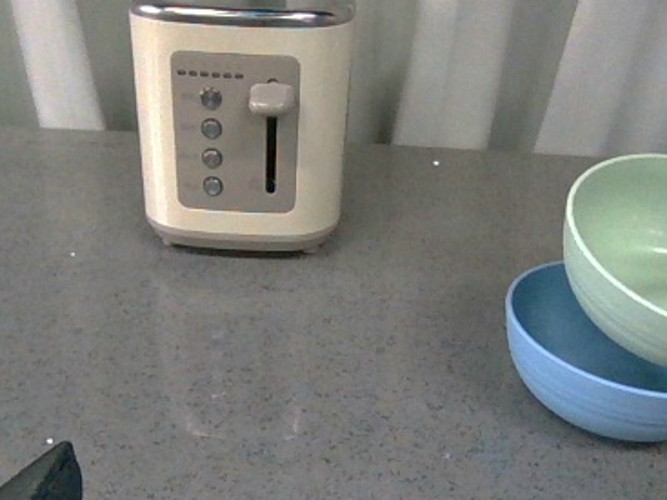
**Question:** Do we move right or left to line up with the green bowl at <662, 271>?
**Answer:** right

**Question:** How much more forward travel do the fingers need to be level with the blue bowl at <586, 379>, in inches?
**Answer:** 8.2

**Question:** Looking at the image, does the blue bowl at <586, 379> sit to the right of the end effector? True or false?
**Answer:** true

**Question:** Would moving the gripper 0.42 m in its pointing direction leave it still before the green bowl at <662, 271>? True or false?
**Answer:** false

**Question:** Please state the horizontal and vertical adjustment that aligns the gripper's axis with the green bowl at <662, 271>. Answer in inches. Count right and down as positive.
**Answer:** (8.0, 4.8)

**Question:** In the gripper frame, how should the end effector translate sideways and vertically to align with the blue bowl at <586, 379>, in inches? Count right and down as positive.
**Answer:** (4.9, 5.1)

